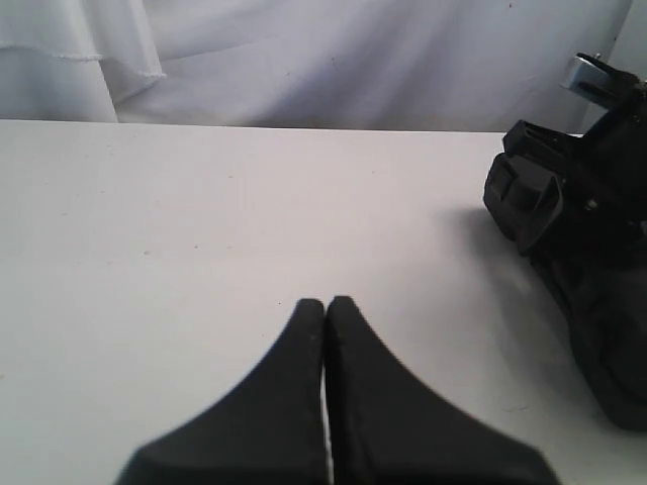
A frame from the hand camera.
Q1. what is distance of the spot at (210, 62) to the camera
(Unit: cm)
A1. Looks like 81.8 centimeters.

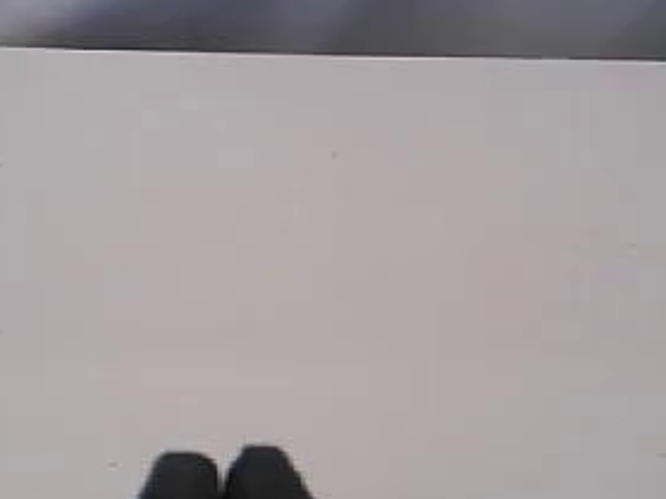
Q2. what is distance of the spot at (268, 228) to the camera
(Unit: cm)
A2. Looks like 52.8 centimeters.

